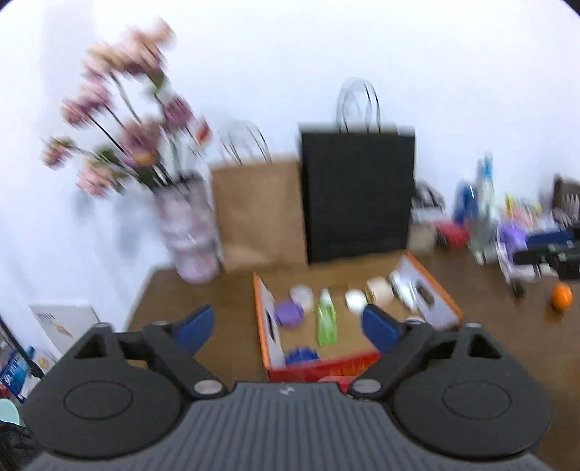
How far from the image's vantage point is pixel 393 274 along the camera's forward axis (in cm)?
56.6

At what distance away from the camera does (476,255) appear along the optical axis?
635 millimetres

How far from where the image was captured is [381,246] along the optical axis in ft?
2.11

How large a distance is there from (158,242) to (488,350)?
30.41 inches

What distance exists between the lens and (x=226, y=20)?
0.46 metres

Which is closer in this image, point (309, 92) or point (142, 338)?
point (142, 338)

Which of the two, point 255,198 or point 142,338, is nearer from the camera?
point 142,338

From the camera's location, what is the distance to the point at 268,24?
0.47 meters

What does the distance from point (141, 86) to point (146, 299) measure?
1.703ft

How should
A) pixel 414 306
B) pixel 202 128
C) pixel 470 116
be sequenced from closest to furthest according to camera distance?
pixel 202 128 < pixel 414 306 < pixel 470 116

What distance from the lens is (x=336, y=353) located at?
0.43 metres

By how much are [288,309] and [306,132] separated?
1.160 feet

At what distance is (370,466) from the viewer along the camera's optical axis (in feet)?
0.11

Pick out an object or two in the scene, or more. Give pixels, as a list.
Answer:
- orange ball [561,296]

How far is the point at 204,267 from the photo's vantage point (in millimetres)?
636

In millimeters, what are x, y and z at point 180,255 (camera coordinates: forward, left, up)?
(608, 258, -33)

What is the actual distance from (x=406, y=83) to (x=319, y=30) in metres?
0.26

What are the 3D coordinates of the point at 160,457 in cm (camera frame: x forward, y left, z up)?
(3.4, 2.4, -4.0)
